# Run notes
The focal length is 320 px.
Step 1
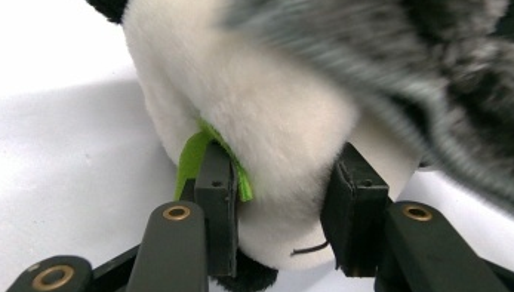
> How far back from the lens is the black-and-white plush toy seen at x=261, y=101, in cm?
7.9 cm
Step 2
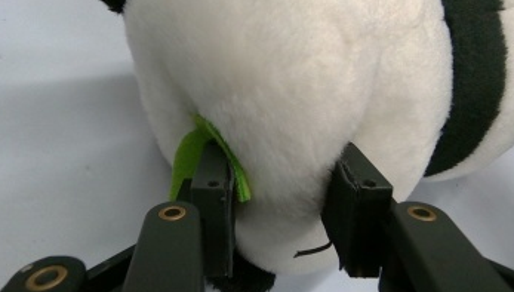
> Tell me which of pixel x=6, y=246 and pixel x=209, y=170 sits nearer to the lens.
pixel x=209, y=170
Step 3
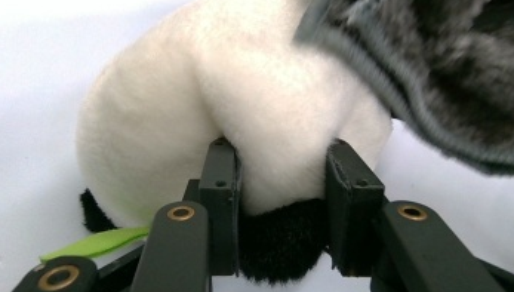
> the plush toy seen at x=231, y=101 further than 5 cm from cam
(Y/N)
Y
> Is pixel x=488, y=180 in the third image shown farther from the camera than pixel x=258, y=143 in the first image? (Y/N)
Y
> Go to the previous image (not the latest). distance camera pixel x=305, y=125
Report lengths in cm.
8.0 cm
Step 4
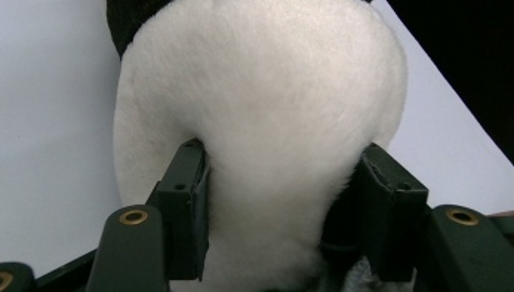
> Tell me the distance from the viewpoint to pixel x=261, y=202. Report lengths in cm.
9.3 cm
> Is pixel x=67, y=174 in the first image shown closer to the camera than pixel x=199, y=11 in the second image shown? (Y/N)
N
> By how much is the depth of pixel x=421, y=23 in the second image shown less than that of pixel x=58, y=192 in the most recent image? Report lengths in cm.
4.8 cm
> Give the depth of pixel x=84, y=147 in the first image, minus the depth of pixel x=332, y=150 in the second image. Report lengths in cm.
5.1 cm
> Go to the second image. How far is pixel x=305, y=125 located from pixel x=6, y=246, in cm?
10.3 cm
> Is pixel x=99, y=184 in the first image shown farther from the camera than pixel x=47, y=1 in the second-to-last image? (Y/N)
N
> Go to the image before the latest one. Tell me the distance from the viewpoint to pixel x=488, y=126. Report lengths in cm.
13.7 cm
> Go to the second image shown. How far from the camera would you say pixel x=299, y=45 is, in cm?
8.8 cm
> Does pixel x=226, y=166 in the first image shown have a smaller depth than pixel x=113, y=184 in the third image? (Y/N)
Y
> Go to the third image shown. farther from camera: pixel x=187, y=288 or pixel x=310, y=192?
pixel x=310, y=192
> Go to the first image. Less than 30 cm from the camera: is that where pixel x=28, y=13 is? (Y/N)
Y
